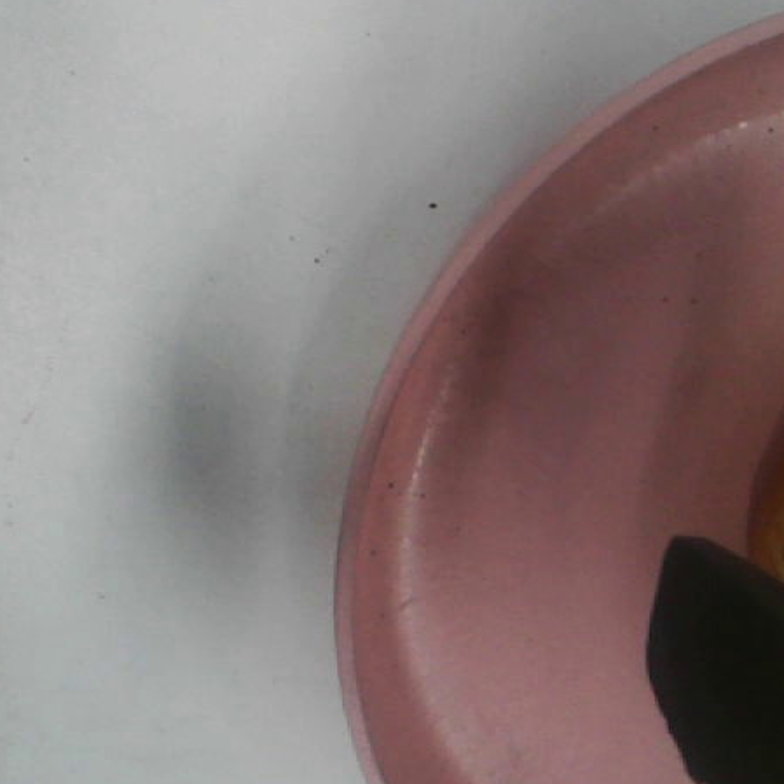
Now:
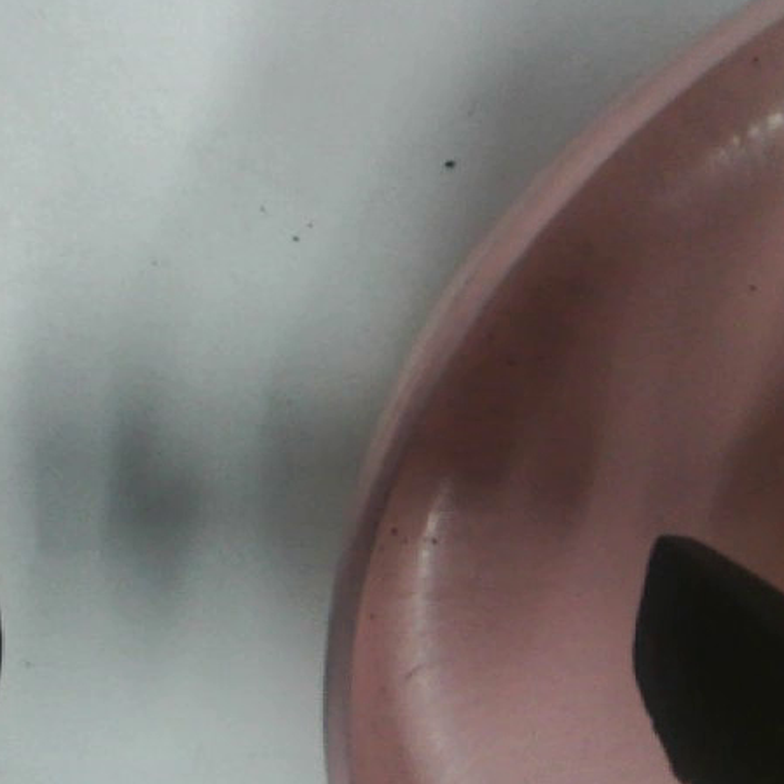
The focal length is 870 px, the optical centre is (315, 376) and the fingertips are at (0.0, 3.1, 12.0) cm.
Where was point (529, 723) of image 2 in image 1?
[500, 653]
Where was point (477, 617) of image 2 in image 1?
[457, 561]
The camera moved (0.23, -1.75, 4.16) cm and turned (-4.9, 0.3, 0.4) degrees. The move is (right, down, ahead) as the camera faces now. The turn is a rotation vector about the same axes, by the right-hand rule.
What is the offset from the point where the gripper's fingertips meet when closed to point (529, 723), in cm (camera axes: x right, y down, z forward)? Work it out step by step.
In image 1: (500, 653)
Lens distortion: small
With the camera's turn undone = (500, 653) rotated by (4.9, -0.3, -0.4) degrees = (493, 572)
Parallax in y = 572 − 723 = -151 px
Pixels from centre = 572 − 376 = 196 px
Depth = (focal length × move down − pixels from centre × move ahead) / parallax = (870 × (-1.75) − 196 × 4.16) / (-151) = (-1522.5 − 815.36) / (-151) = -2337.86 / (-151) = 15.5 cm
Right of the camera = (x − centre x) × depth / focal length = (529 − 315) × 15.5 / 870 = 3.8 cm
Down from the camera = (y − centre y) × depth / focal length = (723 − 376) × 15.5 / 870 = 6.2 cm
Offset = (right, down, depth) − fingertips = (3.8, 6.2, 15.5) − (0.0, 3.1, 12.0) = (3.8, 3.1, 3.5) cm
Between the fingers? no
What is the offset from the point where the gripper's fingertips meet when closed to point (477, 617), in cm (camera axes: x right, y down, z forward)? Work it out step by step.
In image 1: (457, 561)
Lens distortion: small
With the camera's turn undone = (457, 561) rotated by (4.9, -0.3, -0.4) degrees = (451, 483)
Parallax in y = 483 − 617 = -134 px
Pixels from centre = 483 − 376 = 107 px
Depth = (focal length × move down − pixels from centre × move ahead) / parallax = (870 × (-1.75) − 107 × 4.16) / (-134) = (-1522.5 − 445.12) / (-134) = -1967.62 / (-134) = 14.7 cm
Right of the camera = (x − centre x) × depth / focal length = (477 − 315) × 14.7 / 870 = 2.7 cm
Down from the camera = (y − centre y) × depth / focal length = (617 − 376) × 14.7 / 870 = 4.1 cm
Offset = (right, down, depth) − fingertips = (2.7, 4.1, 14.7) − (0.0, 3.1, 12.0) = (2.7, 1.0, 2.7) cm
Between the fingers? no
